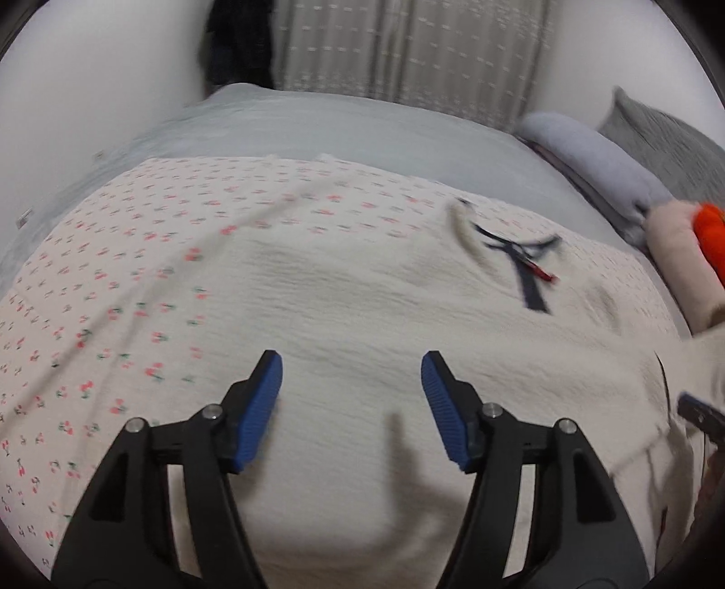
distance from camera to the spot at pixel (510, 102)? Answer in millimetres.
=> That's 1636 millimetres.
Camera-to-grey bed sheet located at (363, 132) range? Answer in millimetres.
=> The camera is 630 millimetres from the grey bed sheet located at (363, 132).
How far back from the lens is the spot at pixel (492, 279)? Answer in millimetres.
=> Looks like 247 millimetres.
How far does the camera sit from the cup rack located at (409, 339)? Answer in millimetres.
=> No cup rack in view, so I can't say.
